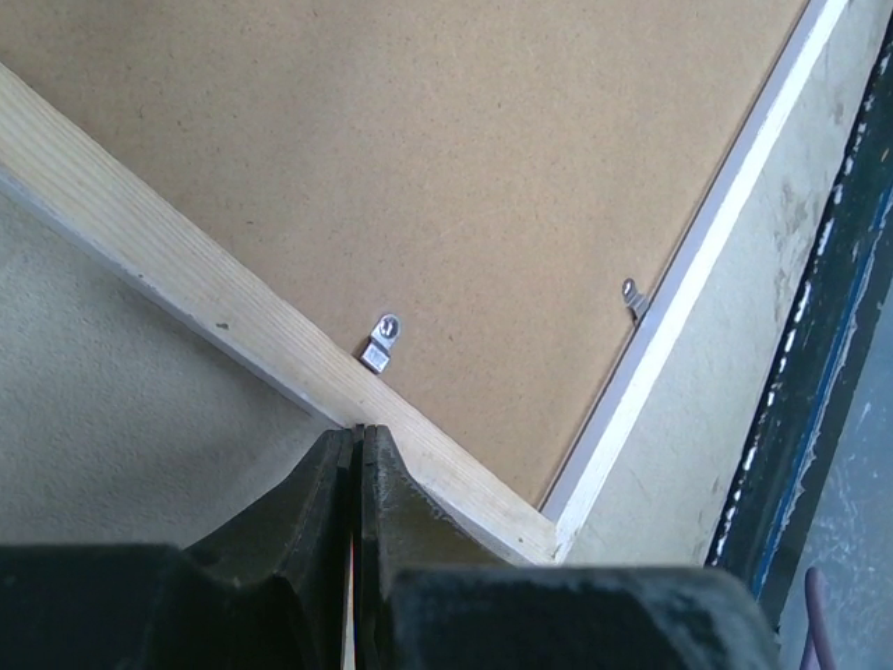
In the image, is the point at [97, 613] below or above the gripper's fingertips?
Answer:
below
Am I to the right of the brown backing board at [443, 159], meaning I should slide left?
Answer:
nope
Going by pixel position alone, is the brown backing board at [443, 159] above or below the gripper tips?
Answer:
above
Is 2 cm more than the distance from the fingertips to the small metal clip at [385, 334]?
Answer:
nope
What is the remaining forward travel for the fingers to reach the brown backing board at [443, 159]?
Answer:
approx. 6.3 cm
